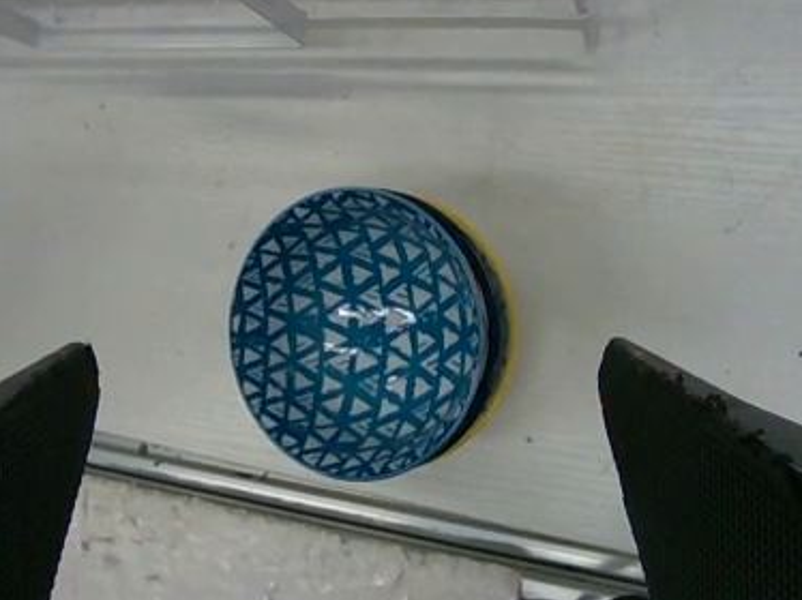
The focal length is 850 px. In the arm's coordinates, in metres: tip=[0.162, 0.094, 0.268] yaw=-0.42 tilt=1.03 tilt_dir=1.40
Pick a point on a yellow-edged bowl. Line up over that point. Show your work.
Yellow-edged bowl: at (496, 320)
Spot straight below the gripper: (568, 326)
Error right in the picture ~ -0.016 m
Error up in the picture ~ 0.003 m
Picture right, in the arm's axes = (cos(yaw), sin(yaw)) = (cos(-0.42), sin(-0.42)) = (0.913, -0.408)
Picture up, in the arm's axes = (-sin(yaw), cos(yaw)) = (0.408, 0.913)
Move = error right * picture right + error up * picture up = -0.016 * (0.913, -0.408) + 0.003 * (0.408, 0.913) = (-0.013, 0.009) m
New position = tip + move = (0.162, 0.094) + (-0.013, 0.009) = (0.149, 0.103) m
Distance to move = sqrt((-0.013)**2 + 0.009**2) = 0.016 m
Lined up to begin with (within 0.02 m)? 0.016 < 0.02, so yes
